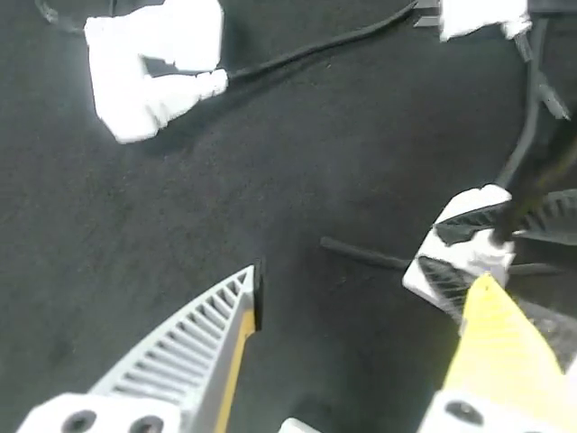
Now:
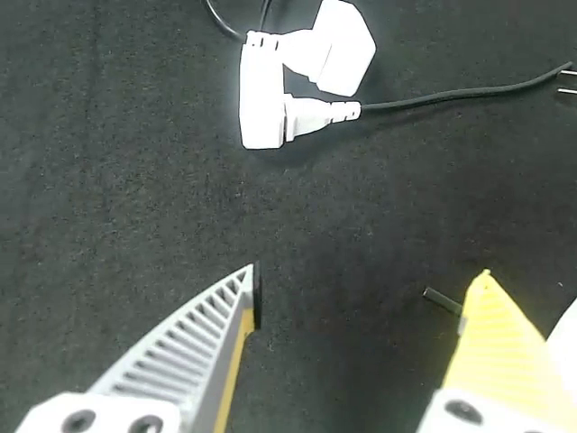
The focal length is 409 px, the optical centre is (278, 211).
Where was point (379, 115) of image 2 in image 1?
[248, 81]
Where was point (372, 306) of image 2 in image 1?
[274, 268]
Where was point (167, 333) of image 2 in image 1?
on the gripper
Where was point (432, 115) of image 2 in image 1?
[303, 70]
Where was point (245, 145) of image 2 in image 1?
[119, 141]
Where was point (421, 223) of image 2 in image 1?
[308, 178]
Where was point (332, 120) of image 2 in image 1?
[200, 97]
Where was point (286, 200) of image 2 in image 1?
[172, 185]
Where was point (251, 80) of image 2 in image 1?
[104, 70]
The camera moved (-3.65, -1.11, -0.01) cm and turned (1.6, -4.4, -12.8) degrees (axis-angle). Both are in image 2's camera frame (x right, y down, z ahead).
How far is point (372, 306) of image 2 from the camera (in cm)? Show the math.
In image 1: (274, 268)
Lens distortion: small
With the camera's turn undone = (274, 268) rotated by (-1.6, 4.4, 12.8) degrees = (291, 281)
Parallax in x = 291 − 372 = -81 px
Pixels from centre = 291 − 278 = 13 px
Depth = (focal length × move right − pixels from centre × move ahead) ÷ parallax = (409 × (-3.65) − 13 × (-0.01)) ÷ (-81) = (-1492.85 − (-0.13)) ÷ (-81) = -1492.72 ÷ (-81) = 18.4 cm
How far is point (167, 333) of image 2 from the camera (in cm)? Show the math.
In image 1: it moves with the camera, so can't triangulate
Depth by eye ≈ 9.4 cm
